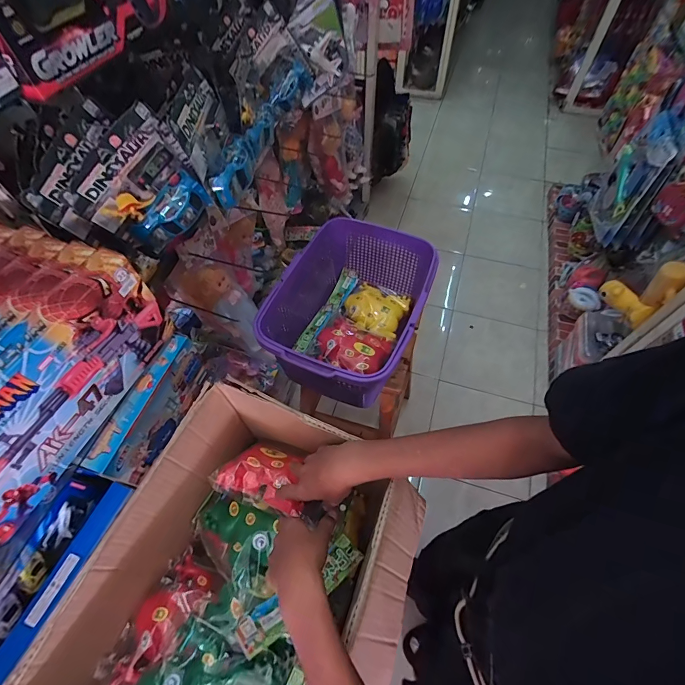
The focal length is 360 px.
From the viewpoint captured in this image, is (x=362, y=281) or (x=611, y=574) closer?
(x=611, y=574)

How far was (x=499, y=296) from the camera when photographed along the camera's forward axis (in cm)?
174.1

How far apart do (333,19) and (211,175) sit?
69.2 cm

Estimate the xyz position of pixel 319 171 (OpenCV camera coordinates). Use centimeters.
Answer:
(-10.1, -75.2, 159.6)

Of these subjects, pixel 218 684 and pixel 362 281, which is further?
pixel 362 281

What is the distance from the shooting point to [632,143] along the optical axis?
129.7 cm

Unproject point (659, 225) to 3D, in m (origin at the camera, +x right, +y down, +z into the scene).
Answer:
(1.019, -0.377, 1.167)

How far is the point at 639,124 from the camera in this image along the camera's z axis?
4.220ft

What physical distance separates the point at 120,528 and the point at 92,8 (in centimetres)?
60.9

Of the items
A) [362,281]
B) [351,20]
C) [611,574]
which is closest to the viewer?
[611,574]

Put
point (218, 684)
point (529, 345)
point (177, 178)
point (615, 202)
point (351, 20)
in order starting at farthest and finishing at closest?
point (529, 345), point (615, 202), point (351, 20), point (177, 178), point (218, 684)

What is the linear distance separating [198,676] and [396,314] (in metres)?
0.73

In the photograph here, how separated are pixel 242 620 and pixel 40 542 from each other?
1.463 ft

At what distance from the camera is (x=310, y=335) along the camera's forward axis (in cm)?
82.7

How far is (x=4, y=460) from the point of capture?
1.577ft

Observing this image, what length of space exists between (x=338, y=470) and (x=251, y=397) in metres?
0.17

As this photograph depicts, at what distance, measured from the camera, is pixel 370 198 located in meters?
2.04

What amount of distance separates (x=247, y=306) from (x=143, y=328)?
515mm

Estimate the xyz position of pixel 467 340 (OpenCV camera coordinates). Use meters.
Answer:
(0.612, -0.009, 1.778)

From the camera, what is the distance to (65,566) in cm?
63.0

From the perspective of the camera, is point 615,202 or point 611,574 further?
point 615,202

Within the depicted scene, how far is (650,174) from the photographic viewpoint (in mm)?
1150

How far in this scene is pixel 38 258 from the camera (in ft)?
1.78
